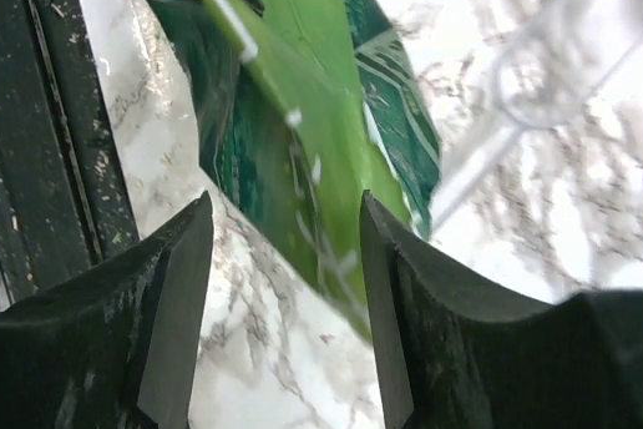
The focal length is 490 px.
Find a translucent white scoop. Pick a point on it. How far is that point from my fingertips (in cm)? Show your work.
Where the fingertips would meet: at (286, 209), depth ~ 14.9 cm
Translucent white scoop: at (556, 64), depth ~ 33.1 cm
Forward = object depth - fingertip depth = 33.1 - 14.9 = 18.2 cm
Right of the fingertips ~ 17.6 cm
Down from the fingertips ~ -7.4 cm
Total distance = sqrt(forward**2 + right**2 + down**2) = sqrt(18.2**2 + 17.6**2 + (-7.4)**2) = 26.4 cm
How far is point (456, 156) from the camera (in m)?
0.334
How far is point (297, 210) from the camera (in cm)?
17.9
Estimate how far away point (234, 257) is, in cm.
33.6
